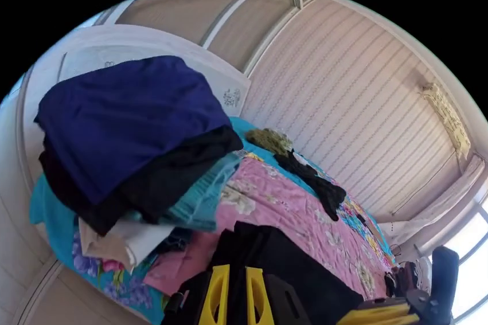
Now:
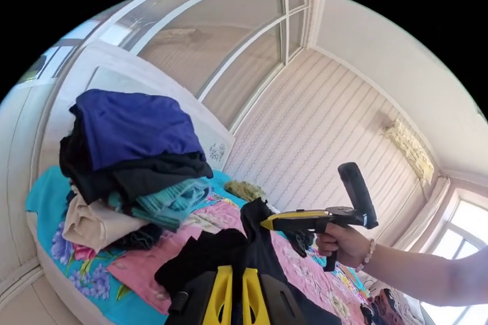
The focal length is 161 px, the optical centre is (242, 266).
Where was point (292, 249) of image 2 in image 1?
[324, 211]
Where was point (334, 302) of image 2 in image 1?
[361, 272]
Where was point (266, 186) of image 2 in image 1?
[291, 131]
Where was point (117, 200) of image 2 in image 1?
[137, 214]
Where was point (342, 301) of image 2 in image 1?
[368, 271]
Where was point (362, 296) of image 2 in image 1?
[387, 261]
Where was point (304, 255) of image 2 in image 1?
[336, 218]
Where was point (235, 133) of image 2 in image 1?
[250, 76]
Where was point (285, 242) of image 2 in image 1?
[317, 203]
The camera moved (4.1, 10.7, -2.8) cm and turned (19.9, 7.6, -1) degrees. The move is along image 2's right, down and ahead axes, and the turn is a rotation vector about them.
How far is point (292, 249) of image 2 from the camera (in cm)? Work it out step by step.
Same point in image 1: (324, 211)
Lens distortion: too large to triangulate
Depth: about 99.4 cm
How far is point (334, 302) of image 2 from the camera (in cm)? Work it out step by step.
Same point in image 1: (361, 272)
Lens distortion: too large to triangulate
Depth: about 75.6 cm
